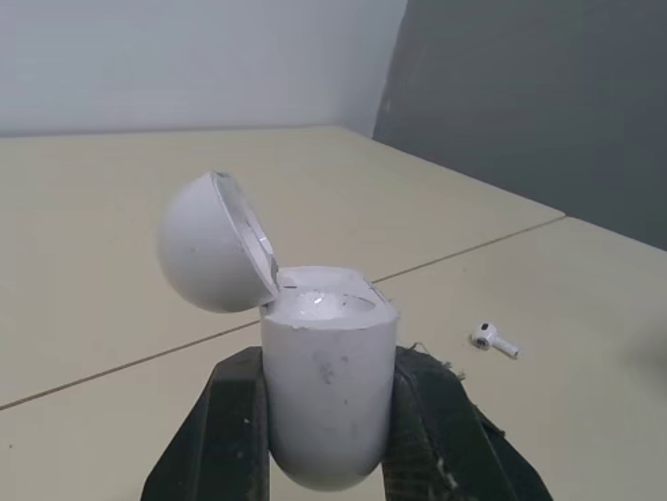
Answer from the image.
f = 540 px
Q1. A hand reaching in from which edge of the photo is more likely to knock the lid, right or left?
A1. Left

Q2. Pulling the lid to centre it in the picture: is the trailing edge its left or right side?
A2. Left

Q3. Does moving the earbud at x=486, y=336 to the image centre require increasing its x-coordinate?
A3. No

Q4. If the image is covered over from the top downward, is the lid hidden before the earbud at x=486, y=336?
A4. Yes

